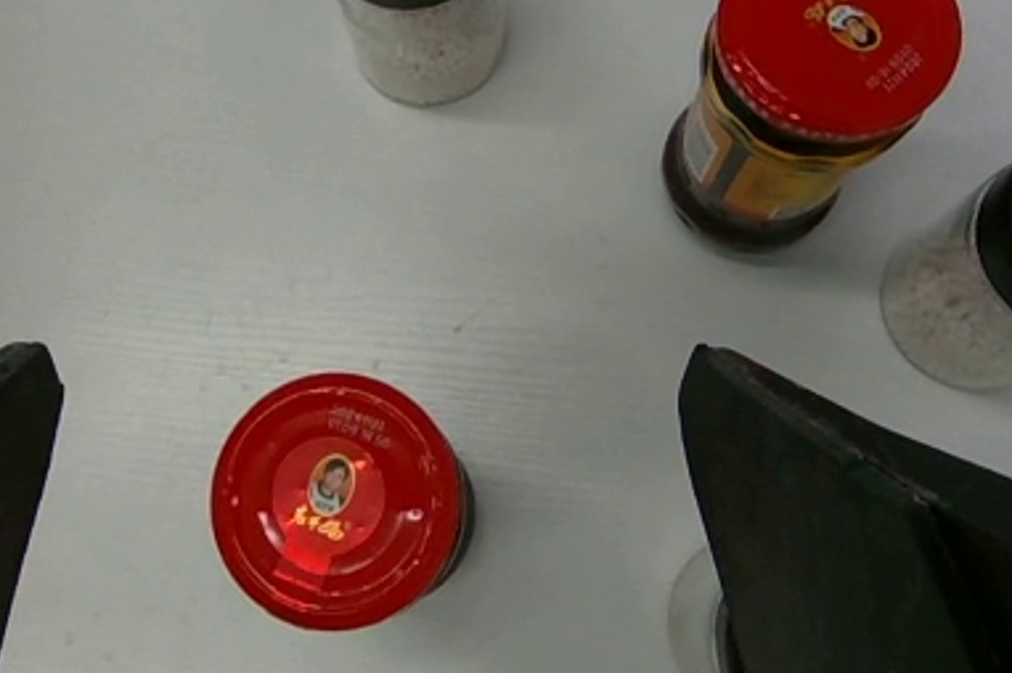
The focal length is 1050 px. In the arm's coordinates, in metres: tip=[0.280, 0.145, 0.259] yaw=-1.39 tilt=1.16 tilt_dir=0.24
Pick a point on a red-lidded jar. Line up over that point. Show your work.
Red-lidded jar: at (345, 515)
Going straight down, the gripper lands at: (435, 447)
Offset right in the picture ≈ -0.023 m
Offset up in the picture ≈ -0.017 m
Picture right, in the arm's axes = (cos(yaw), sin(yaw)) = (cos(-1.39), sin(-1.39)) = (0.180, -0.984)
Picture up, in the arm's axes = (-sin(yaw), cos(yaw)) = (0.984, 0.180)
Move = offset right × picture right + offset up × picture up = -0.023 × (0.180, -0.984) + (-0.017) × (0.984, 0.180) = (-0.021, 0.020) m
Target = tip + move = (0.280, 0.145) + (-0.021, 0.020) = (0.259, 0.165) m
Distance to move = √((-0.021)² + 0.020²) = 0.029 m
Lined up already (within 0.02 m)? 0.029 ≥ 0.02, so no
